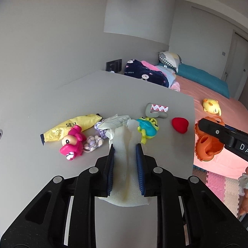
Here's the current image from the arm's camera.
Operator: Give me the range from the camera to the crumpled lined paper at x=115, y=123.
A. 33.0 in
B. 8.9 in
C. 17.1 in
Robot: B
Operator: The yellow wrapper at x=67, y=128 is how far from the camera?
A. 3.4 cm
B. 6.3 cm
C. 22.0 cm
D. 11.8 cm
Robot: C
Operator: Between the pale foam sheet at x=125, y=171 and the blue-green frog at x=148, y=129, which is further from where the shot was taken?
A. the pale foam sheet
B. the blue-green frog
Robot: B
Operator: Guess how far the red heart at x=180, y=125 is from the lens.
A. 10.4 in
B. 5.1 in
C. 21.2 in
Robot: A
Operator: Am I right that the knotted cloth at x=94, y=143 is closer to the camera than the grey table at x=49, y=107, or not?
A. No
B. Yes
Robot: B
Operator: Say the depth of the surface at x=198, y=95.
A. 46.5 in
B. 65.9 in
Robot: A
